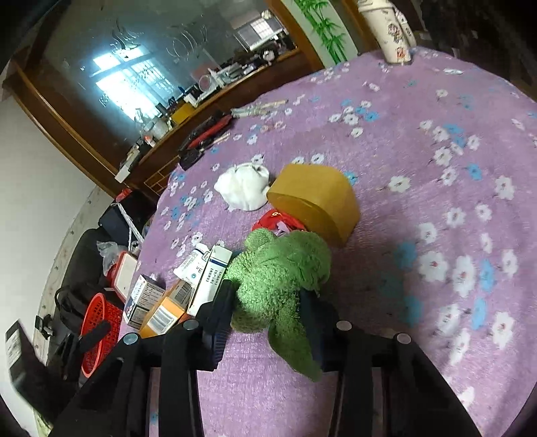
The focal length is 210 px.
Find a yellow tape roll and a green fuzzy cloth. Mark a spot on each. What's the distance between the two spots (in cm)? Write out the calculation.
Yellow tape roll: pixel (315, 198), depth: about 12.7 cm
Green fuzzy cloth: pixel (279, 272), depth: about 10.8 cm
Gap in the image plane: about 4.9 cm
Depth gap = 12.7 - 10.8 = 1.9 cm
Straight-line distance = sqrt(gap in the image plane^2 + depth gap^2) = sqrt(4.9^2 + 1.9^2) = 5.3 cm
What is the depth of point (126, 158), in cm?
96.4
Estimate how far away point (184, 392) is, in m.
0.043
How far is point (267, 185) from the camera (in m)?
0.248
